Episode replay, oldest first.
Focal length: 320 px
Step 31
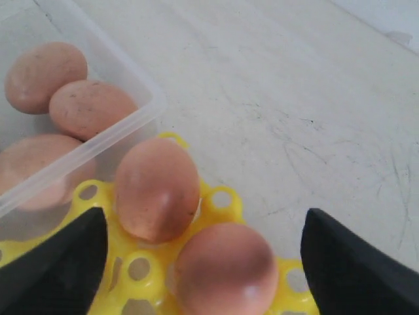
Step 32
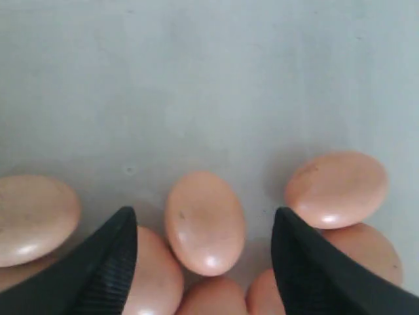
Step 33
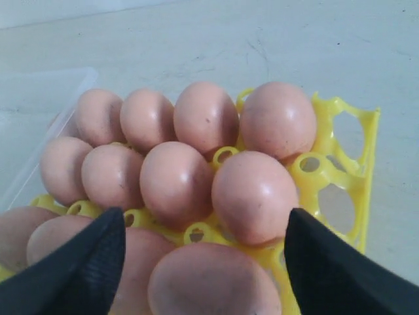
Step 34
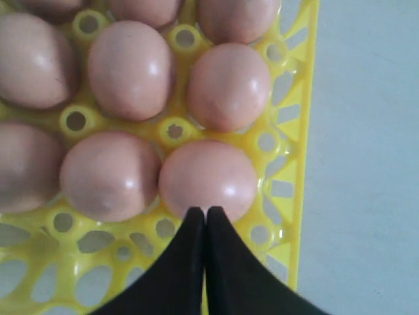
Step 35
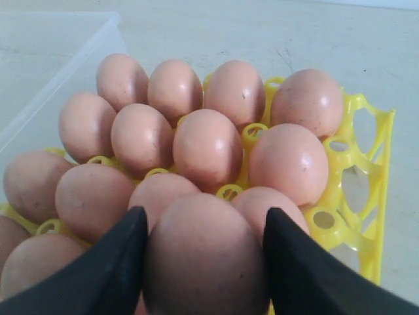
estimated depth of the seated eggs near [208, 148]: 17.1 cm.
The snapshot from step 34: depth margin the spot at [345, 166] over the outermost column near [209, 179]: 8.2 cm.
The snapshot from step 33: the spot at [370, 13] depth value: 28.5 cm.
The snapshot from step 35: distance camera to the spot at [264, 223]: 12.6 cm.
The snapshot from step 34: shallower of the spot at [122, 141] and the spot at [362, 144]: The spot at [122, 141].
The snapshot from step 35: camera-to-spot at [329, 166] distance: 17.3 cm.
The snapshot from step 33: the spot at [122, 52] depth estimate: 43.6 cm.
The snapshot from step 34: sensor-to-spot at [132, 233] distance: 16.9 cm.
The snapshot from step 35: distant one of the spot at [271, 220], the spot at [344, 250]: The spot at [344, 250].
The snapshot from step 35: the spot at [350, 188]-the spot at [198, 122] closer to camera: The spot at [198, 122].
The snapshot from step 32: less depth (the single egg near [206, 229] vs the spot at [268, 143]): The single egg near [206, 229].
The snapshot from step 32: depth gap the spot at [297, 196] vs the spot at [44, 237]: 4.2 cm.
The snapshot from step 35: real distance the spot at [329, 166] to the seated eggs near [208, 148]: 6.6 cm.
